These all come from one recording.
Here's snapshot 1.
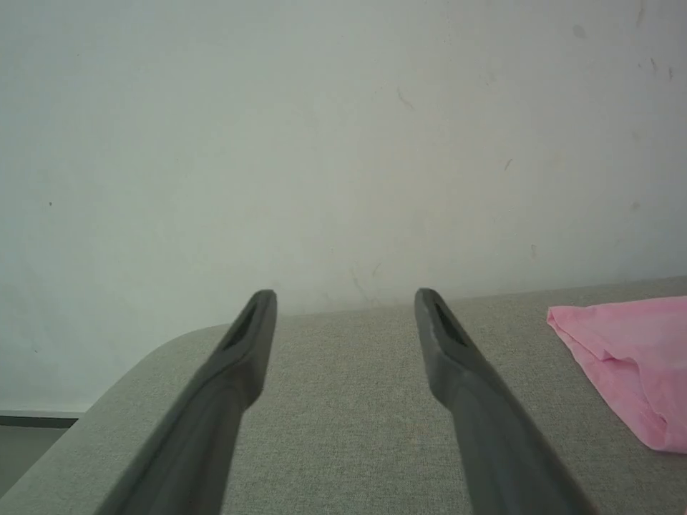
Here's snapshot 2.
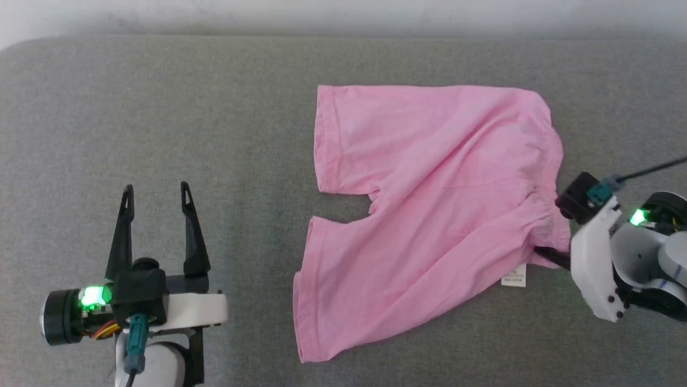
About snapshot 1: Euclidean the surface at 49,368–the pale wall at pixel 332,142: 79.9cm.
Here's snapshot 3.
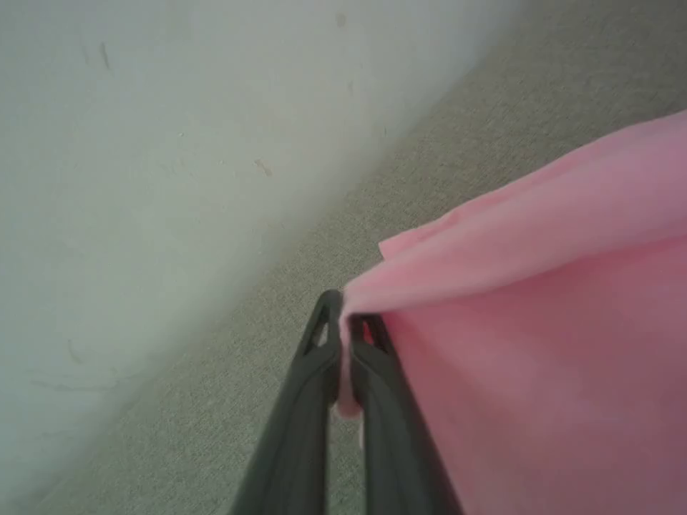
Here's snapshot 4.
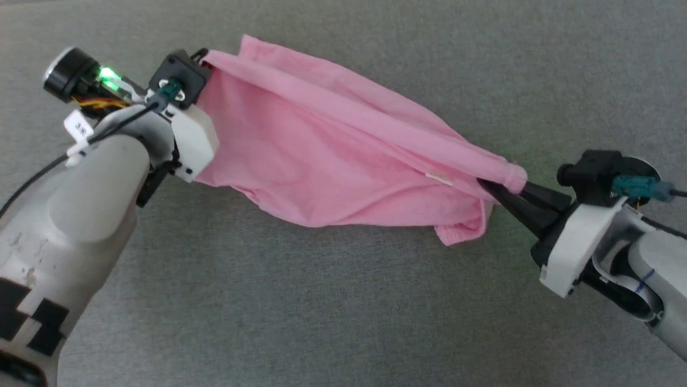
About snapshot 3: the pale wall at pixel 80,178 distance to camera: 19.2cm.
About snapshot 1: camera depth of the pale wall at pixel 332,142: 45.7cm.
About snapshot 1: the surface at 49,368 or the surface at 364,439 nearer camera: The surface at 364,439.
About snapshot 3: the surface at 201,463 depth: 18.8cm.
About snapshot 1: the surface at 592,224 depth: 43.7cm.
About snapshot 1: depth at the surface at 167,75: 45.7cm.
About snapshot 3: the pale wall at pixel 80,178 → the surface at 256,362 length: 14.0cm.
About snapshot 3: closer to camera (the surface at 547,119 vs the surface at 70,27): The surface at 70,27.
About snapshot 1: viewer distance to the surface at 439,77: 39.6cm.
